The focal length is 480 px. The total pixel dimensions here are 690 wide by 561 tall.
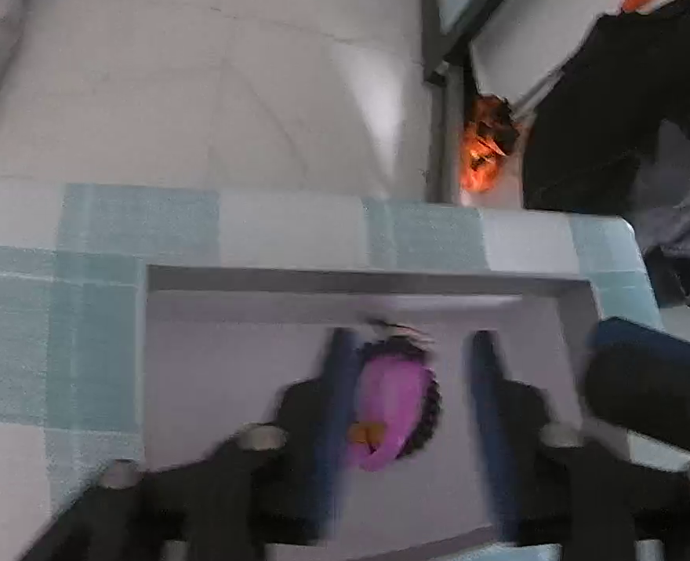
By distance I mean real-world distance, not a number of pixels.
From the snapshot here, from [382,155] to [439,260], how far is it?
2.026 ft

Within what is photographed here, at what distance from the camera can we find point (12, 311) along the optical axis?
0.162 meters

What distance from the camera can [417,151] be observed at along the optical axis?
0.855 meters

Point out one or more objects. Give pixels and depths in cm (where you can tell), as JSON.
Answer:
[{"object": "pink bracelet", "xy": [383, 404]}, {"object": "grey tray", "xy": [347, 284], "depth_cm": 16.6}]

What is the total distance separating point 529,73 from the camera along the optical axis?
2.359 ft

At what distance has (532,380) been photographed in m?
0.220

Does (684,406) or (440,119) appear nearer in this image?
(684,406)

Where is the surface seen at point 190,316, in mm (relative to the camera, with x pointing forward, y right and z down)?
(178, -59, 14)

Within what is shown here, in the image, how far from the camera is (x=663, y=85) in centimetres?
31.5

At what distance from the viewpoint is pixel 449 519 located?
0.635ft

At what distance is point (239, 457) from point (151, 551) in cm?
2.5

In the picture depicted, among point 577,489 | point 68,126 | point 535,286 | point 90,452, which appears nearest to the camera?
point 577,489

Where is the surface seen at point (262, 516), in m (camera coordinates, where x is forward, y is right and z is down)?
(0.072, -0.014, 0.038)

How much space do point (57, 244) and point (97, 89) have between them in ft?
2.083

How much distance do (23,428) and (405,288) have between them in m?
0.159

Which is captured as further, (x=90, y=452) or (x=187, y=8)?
(x=187, y=8)

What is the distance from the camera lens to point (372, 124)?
842 millimetres

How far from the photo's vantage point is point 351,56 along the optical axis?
35.04 inches
